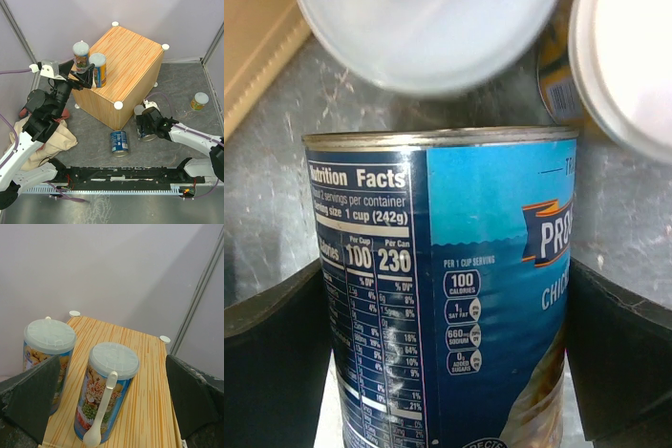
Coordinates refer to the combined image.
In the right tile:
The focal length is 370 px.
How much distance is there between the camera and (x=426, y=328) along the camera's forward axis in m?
0.088

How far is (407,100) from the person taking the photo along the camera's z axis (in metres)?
0.162

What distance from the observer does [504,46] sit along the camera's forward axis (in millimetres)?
90

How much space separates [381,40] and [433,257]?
0.055 meters

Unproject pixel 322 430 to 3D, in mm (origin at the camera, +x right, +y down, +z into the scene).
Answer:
(-72, 117, 211)

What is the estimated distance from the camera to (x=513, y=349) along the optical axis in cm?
9.4

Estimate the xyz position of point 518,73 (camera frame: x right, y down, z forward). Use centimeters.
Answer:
(3.0, -6.3, 15.5)

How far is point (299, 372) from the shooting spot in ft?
0.340

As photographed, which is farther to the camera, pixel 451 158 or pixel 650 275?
pixel 650 275

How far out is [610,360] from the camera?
0.096 m

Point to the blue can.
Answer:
(445, 281)

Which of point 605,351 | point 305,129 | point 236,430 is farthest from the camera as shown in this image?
point 305,129

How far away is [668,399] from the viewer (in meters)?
0.070

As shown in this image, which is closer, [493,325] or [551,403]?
[493,325]

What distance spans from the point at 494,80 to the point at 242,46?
3.70 inches

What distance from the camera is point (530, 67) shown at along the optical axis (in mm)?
154

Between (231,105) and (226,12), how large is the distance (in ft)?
0.161
